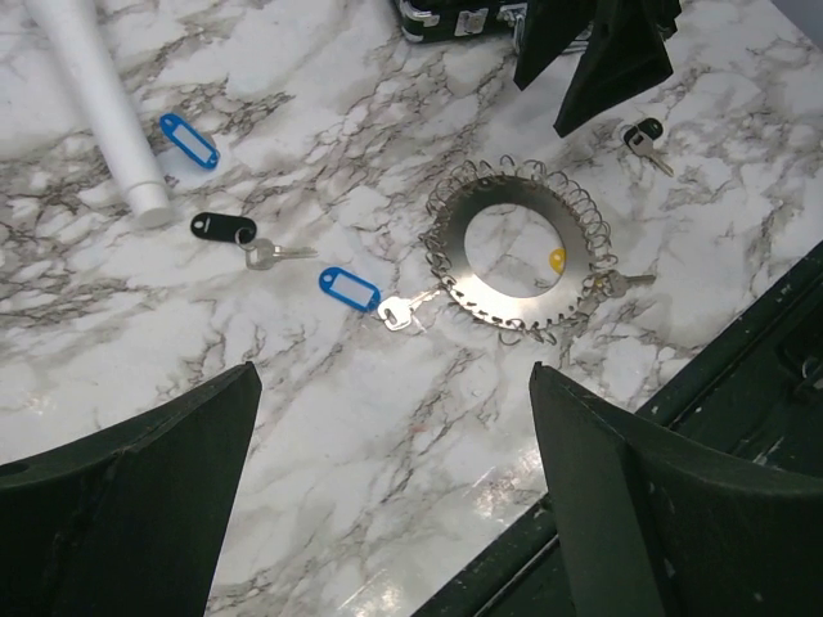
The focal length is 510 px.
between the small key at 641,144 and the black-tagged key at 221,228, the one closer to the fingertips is the black-tagged key.
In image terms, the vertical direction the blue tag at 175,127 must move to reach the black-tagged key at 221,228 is down.
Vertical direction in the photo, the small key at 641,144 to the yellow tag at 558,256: down.
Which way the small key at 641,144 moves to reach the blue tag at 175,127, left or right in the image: left.
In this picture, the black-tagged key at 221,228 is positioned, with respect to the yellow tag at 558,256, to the left.
